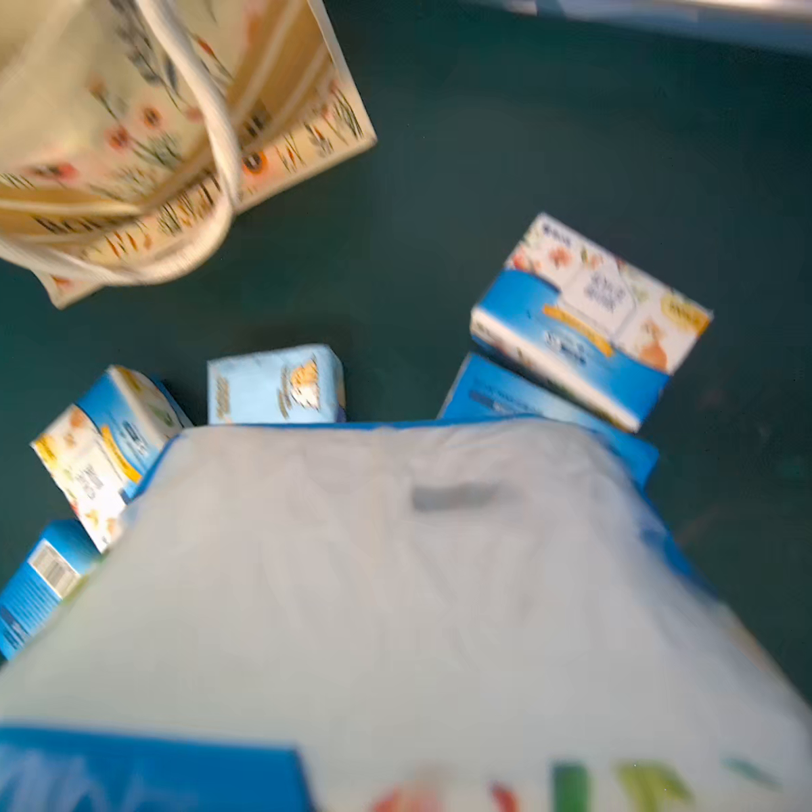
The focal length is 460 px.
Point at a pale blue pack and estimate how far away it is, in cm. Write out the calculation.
Location: (283, 384)
Edge pixels: (208, 386), (343, 383)
Size in the image = √((343 − 208)² + (386 − 383)²) = 135 px
True size ≈ 10.8 cm
Depth = focal length × true size ÷ size in the image = 460 × 10.8 ÷ 135 = 36.8 cm
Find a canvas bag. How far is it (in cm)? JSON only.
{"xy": [80, 130], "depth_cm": 25.6}
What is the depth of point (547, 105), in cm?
41.8
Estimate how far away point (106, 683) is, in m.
0.07
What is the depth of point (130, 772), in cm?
6.8
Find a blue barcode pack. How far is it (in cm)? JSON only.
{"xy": [62, 559], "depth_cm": 34.7}
